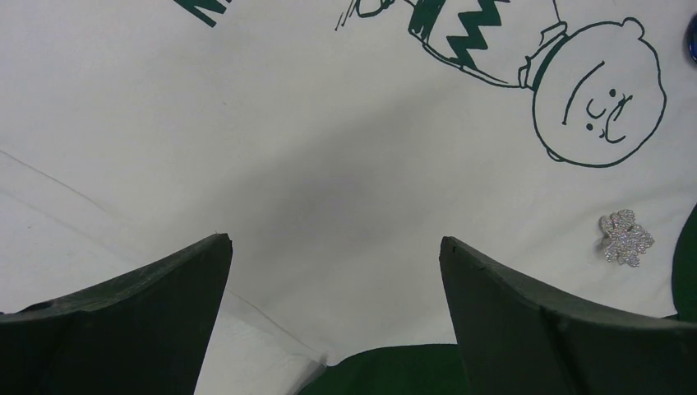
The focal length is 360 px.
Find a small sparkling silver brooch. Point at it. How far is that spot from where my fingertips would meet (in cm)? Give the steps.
Where the fingertips would meet: at (333, 242), depth ~ 14.9 cm
Small sparkling silver brooch: at (628, 240), depth ~ 25.1 cm
Ahead = object depth - fingertip depth = 25.1 - 14.9 = 10.2 cm
Right of the fingertips ~ 20.6 cm
Down from the fingertips ~ 1.1 cm
Distance = sqrt(ahead**2 + right**2 + down**2) = sqrt(10.2**2 + 20.6**2 + 1.1**2) = 23.0 cm
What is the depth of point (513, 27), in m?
0.222
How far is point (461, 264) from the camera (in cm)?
12.0
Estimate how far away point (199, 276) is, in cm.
11.8
